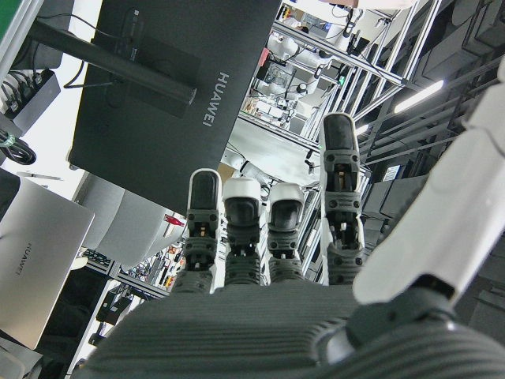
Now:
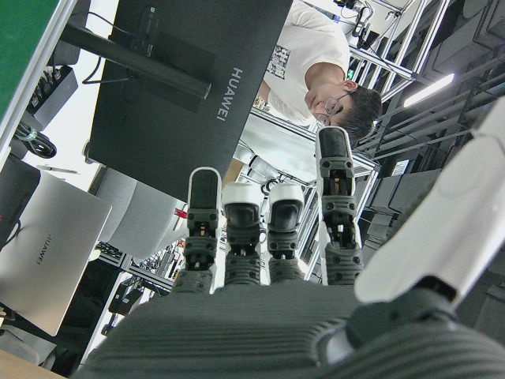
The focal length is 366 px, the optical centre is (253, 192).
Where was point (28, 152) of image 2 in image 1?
[6, 159]
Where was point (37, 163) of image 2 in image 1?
[17, 169]
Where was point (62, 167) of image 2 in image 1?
[44, 174]
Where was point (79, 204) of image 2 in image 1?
[61, 211]
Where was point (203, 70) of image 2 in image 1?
[189, 75]
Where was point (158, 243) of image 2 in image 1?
[148, 250]
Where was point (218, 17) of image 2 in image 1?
[204, 21]
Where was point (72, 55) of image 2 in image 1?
[55, 59]
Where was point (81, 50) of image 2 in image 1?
[64, 55]
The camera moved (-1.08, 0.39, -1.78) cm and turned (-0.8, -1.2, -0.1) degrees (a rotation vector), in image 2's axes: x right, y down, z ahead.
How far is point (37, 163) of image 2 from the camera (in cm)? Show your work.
Match in image 1: (17, 169)
Lens distortion: small
Without the rotation = (17, 169) rotated by (0.8, 1.2, 0.1) degrees = (28, 164)
Shift in x = 28 − 37 = -9 px, too small to triangulate
Depth ≈ 83.7 cm
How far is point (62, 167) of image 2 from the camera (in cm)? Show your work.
Match in image 1: (44, 174)
Lens distortion: small
Without the rotation = (44, 174) rotated by (0.8, 1.2, 0.1) degrees = (54, 169)
Shift in x = 54 − 62 = -8 px, too small to triangulate
Depth ≈ 96.9 cm
